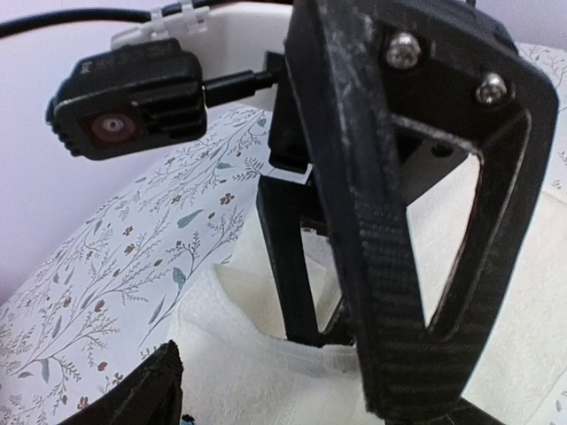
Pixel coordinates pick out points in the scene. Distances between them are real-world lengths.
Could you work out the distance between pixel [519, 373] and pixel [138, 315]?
About 10.5 inches.
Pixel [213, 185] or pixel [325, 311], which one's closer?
Pixel [325, 311].
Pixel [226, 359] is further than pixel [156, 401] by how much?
About 2.9 inches.
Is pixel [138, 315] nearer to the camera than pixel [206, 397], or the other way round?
Pixel [206, 397].
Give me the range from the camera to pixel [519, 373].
About 3.9 inches.
